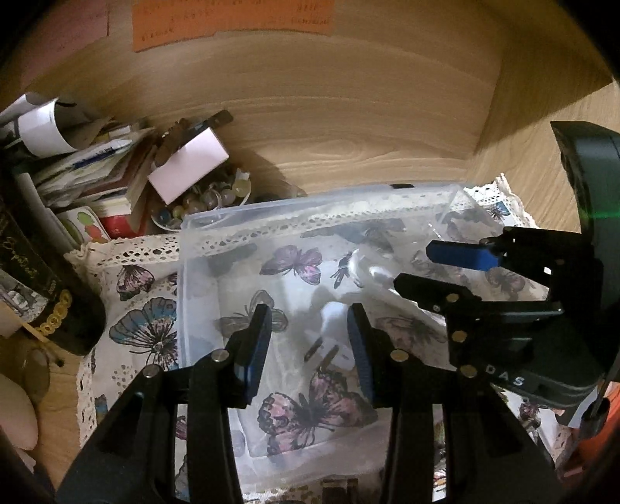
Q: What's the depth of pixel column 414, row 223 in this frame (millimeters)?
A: 272 millimeters
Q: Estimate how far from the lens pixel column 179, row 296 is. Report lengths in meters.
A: 0.107 meters
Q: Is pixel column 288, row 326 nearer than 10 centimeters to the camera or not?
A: no
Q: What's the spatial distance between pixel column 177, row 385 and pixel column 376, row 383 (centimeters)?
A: 6.8 centimeters
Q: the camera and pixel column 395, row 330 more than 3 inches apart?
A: yes
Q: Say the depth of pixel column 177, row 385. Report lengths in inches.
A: 2.5 inches
